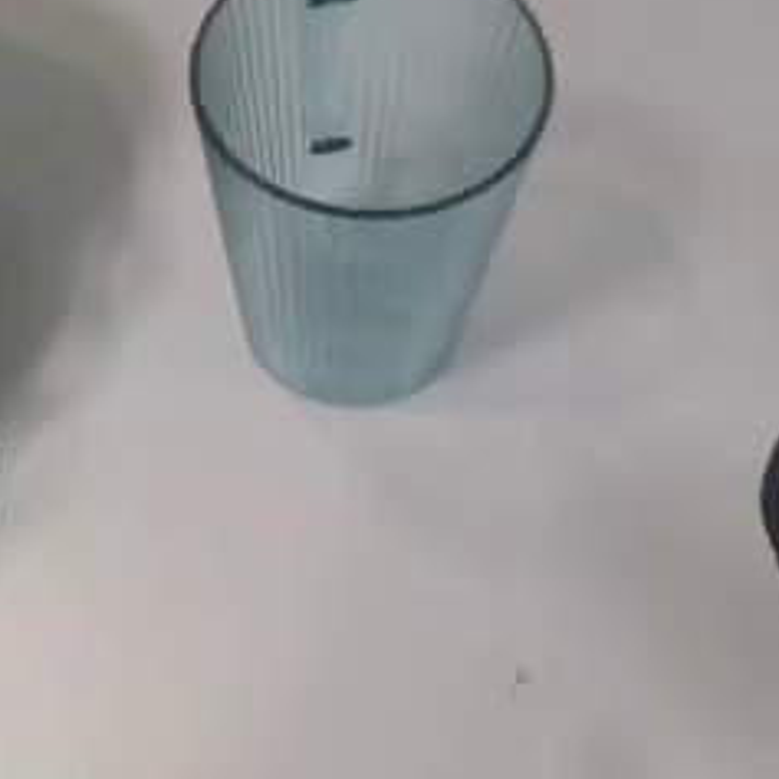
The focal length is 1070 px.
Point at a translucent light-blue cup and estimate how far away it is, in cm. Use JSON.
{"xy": [366, 60], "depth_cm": 30.3}
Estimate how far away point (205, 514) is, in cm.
32.5
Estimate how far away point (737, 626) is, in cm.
31.3
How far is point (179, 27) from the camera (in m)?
0.397
